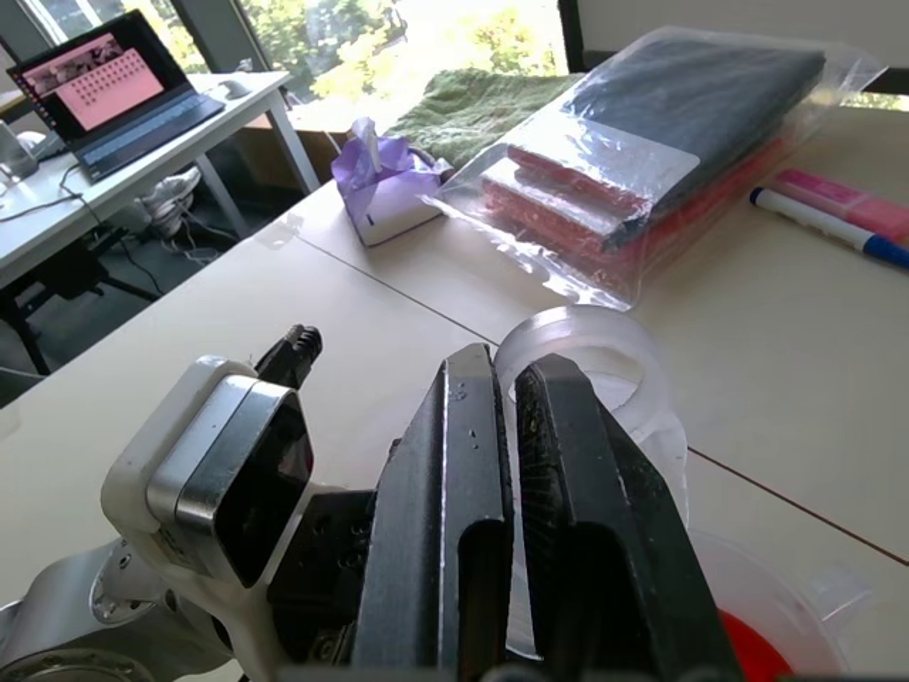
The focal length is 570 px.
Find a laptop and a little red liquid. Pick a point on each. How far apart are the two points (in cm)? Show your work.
Laptop: at (108, 88), depth: about 135.5 cm
Little red liquid: at (769, 659), depth: about 19.6 cm
Gap across the image: about 118.4 cm
Depth gap = 135.5 - 19.6 = 115.9 cm
Distance = sqrt(gap across the image^2 + depth gap^2) = sqrt(118.4^2 + 115.9^2) = 165.7 cm
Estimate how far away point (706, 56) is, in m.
0.494
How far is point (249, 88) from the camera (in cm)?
135.7
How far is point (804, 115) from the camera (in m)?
0.459
